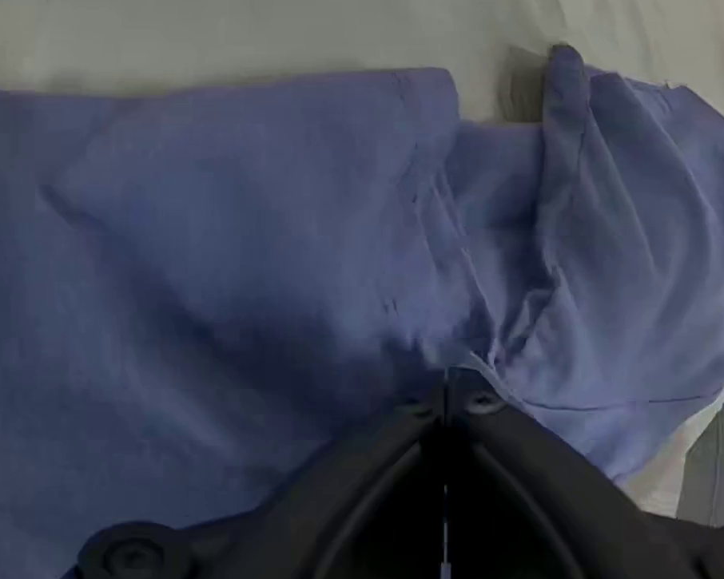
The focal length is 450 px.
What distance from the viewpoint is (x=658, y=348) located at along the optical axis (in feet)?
0.462

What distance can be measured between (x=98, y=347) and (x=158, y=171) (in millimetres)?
45

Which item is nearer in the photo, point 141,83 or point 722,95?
point 141,83

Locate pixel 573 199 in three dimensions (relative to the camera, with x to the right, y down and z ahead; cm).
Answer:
(7.0, -2.8, 13.7)

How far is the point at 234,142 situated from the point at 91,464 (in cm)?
9.0

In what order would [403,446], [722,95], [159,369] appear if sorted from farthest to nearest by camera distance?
1. [722,95]
2. [159,369]
3. [403,446]

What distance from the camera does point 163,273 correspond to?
0.344 ft

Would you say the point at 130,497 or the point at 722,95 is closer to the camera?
the point at 130,497

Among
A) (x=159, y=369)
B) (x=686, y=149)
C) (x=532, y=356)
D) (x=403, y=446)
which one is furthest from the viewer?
(x=686, y=149)

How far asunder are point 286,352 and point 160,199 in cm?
4.7

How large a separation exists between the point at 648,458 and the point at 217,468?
0.157 meters

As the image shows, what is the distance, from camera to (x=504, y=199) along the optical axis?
13.8 cm

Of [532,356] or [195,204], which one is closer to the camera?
[195,204]

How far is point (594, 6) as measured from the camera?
8.01 inches

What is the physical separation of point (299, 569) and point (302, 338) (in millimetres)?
62

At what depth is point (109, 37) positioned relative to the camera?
4.54 inches

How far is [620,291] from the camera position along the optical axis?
0.441 ft

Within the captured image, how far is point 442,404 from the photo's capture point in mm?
98

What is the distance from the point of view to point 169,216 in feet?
0.332

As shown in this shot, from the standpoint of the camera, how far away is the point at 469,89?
161mm

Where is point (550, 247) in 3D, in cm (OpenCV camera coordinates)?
(5.9, -1.2, 13.4)

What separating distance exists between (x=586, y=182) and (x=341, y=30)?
103mm

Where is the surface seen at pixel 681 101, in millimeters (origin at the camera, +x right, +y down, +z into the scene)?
(164, -92, 180)
